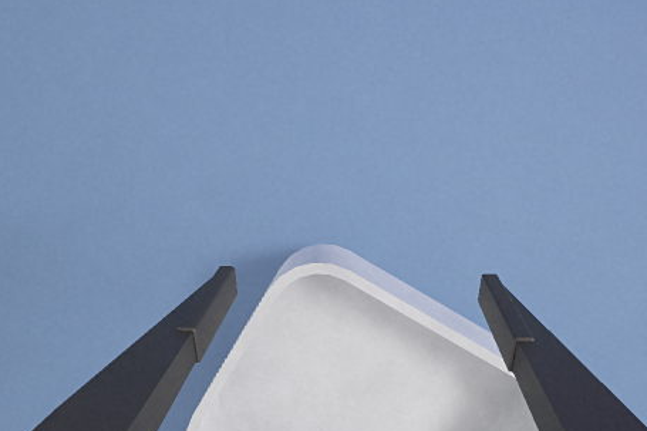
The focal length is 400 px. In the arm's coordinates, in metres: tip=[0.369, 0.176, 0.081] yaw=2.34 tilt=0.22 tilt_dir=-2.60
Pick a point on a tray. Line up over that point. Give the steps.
Tray: pixel (364, 411)
Where the gripper would land: (352, 210)
Offset right in the picture ≈ 0.013 m
Offset up in the picture ≈ -0.161 m
Picture right, in the arm's axes = (cos(yaw), sin(yaw)) = (cos(2.34), sin(2.34)) = (-0.696, 0.718)
Picture up, in the arm's axes = (-sin(yaw), cos(yaw)) = (-0.718, -0.696)
Move = offset right × picture right + offset up × picture up = 0.013 × (-0.696, 0.718) + (-0.161) × (-0.718, -0.696) = (0.107, 0.121) m
Goal = tip + move = (0.369, 0.176) + (0.107, 0.121) = (0.476, 0.297) m
Length of the move = √(0.107² + 0.121²) = 0.162 m
Lined up to begin with (within 0.02 m)? 0.162 ≥ 0.02, so no
